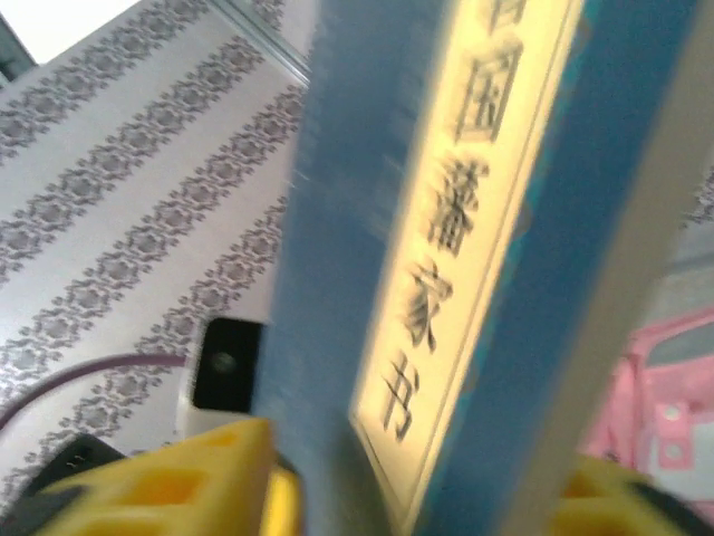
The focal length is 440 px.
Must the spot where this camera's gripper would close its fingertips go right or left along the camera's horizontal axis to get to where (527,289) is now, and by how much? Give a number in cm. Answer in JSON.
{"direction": "right", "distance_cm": 2.0}

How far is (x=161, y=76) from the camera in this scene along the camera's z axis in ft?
2.488

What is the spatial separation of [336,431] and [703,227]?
2.119 ft

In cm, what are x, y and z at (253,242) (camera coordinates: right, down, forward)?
(-17.5, -5.1, 74.3)

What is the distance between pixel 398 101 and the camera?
81 millimetres

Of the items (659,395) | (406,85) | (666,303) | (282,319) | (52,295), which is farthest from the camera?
(52,295)

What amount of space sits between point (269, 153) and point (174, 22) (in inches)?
11.81

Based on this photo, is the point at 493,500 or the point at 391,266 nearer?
the point at 493,500

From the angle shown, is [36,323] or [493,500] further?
[36,323]

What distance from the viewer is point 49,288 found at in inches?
25.51

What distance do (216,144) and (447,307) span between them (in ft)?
2.525

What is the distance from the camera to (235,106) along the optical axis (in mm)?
778

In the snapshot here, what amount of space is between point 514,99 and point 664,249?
25 millimetres

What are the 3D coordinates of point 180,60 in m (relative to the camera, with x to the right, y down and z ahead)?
(-0.315, -0.376, 0.773)

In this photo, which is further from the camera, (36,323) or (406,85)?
(36,323)

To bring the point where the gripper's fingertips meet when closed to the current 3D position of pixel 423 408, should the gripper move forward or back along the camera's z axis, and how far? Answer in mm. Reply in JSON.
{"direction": "back", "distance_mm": 25}

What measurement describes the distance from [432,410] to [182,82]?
2.775 feet

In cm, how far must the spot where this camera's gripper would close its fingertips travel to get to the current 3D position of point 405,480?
2.3

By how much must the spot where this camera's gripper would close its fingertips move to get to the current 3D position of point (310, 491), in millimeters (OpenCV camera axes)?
(-12, 18, 13)

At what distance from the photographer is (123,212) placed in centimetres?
69.5

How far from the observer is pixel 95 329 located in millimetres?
650

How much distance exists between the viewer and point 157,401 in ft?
2.088

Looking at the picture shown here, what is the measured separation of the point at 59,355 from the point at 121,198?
25.5cm

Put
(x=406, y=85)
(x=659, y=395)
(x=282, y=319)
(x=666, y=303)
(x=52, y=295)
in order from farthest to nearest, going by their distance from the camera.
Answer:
(x=52, y=295)
(x=666, y=303)
(x=659, y=395)
(x=282, y=319)
(x=406, y=85)

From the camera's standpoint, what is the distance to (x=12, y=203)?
662mm

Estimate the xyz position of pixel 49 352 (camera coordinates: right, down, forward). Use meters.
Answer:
(-0.445, 0.115, 0.629)

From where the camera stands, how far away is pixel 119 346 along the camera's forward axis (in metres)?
0.653
